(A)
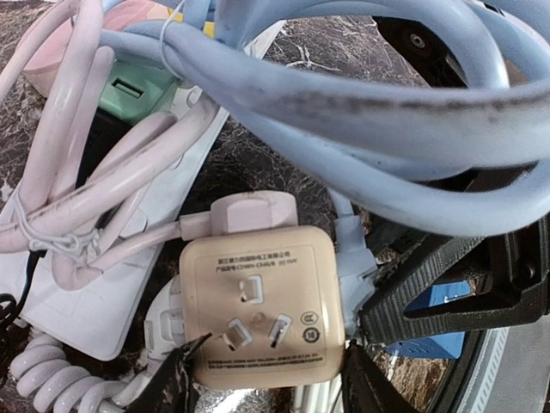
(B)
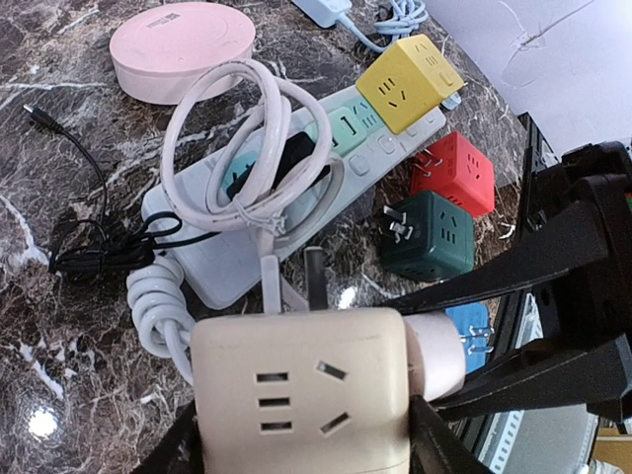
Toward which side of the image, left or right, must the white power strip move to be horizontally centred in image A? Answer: right
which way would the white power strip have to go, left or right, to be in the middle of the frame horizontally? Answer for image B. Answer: right
